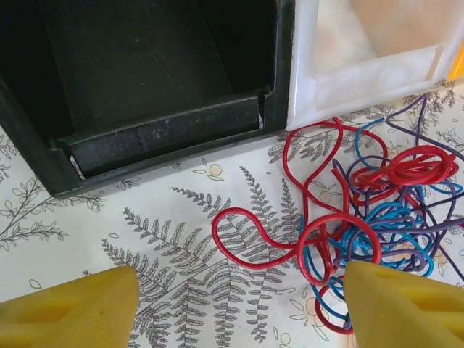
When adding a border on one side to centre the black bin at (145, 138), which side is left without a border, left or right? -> Right.
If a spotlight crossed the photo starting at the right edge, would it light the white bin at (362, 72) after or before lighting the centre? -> Before.
